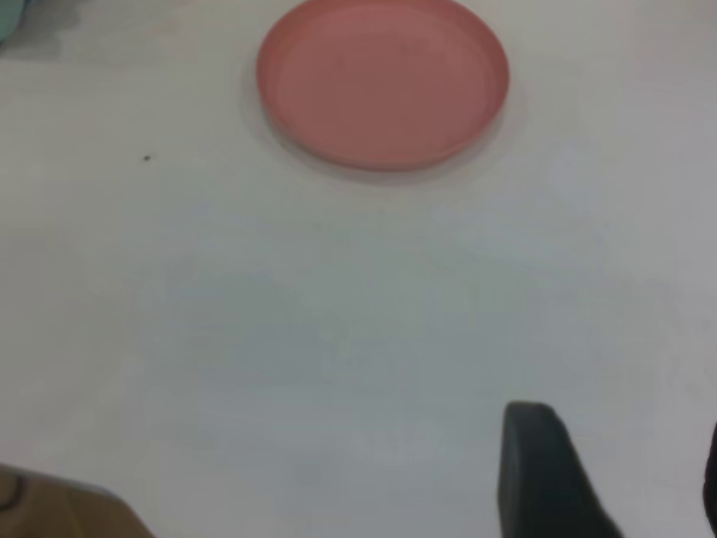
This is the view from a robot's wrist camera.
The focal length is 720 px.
pixel (x=660, y=232) distance to camera (centimetres) ... 52.5
more remote of pixel (x=445, y=501) and pixel (x=598, y=312) ... pixel (x=598, y=312)
estimated depth of pixel (x=254, y=480) (centimetres) ... 42.5
est. distance pixel (x=445, y=501) to pixel (x=530, y=151) (centimetres) ... 27.9
pixel (x=470, y=189) depth estimate (centimetres) ... 54.3
pixel (x=632, y=105) distance from lens (centimetres) ... 59.1
pixel (x=632, y=105) distance from pixel (x=470, y=189) (centimetres) ... 16.1
pixel (x=530, y=151) z-depth (centimetres) ... 56.3
